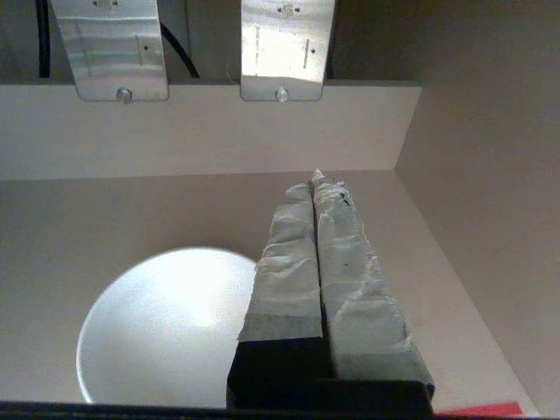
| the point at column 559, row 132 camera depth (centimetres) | 22 |
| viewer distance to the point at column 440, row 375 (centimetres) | 26 |
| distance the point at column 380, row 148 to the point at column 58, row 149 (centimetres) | 33 |
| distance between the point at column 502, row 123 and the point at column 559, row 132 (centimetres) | 5 |
